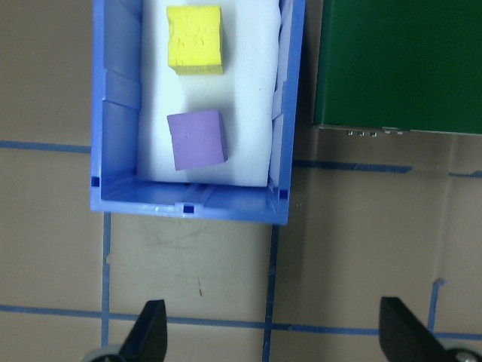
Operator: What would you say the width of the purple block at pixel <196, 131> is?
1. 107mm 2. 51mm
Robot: 2
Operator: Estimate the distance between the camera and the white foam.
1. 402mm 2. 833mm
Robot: 1
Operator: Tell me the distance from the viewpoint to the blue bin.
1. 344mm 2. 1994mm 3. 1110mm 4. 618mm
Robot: 1
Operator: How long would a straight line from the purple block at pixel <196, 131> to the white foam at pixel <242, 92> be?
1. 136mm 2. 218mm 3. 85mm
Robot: 3
